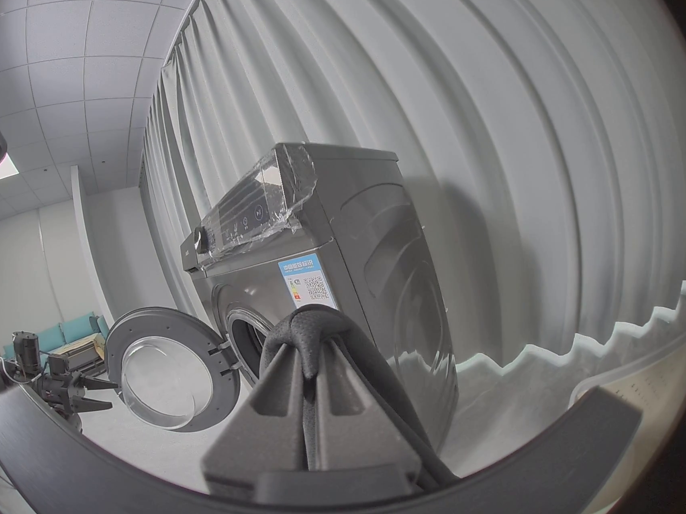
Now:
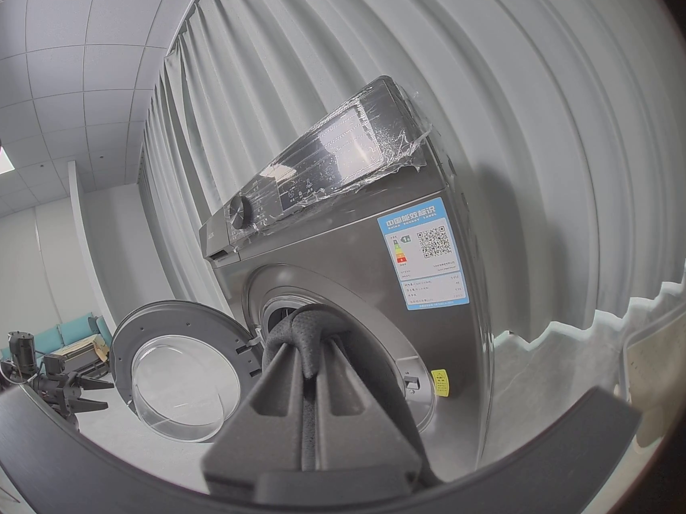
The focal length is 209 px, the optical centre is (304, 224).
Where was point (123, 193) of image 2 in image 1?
[124, 196]
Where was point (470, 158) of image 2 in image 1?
[438, 177]
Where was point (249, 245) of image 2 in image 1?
[210, 266]
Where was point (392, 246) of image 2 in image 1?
[289, 285]
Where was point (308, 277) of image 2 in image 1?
[249, 297]
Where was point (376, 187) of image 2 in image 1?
[274, 239]
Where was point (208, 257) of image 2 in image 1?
[186, 270]
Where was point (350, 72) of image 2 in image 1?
[323, 92]
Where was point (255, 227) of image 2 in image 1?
[210, 254]
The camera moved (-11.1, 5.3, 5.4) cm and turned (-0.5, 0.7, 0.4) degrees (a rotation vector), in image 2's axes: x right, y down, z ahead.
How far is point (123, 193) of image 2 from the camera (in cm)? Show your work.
Match in image 1: (124, 196)
Lens distortion: too large to triangulate
Estimated depth ≈ 336.6 cm
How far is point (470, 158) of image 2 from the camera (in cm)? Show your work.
Match in image 1: (438, 177)
Lens distortion: too large to triangulate
Estimated depth ≈ 54.6 cm
